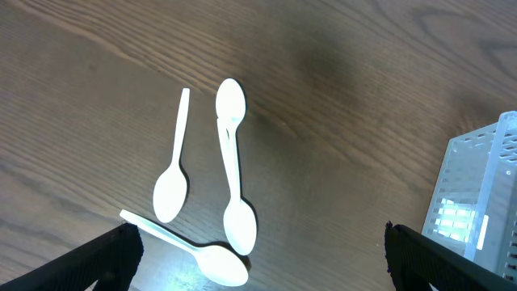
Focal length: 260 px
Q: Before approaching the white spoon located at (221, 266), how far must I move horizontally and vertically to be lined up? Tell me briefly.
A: 1.8 inches to the left and 7.5 inches down.
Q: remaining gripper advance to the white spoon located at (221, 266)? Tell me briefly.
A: Roughly 5.6 inches.
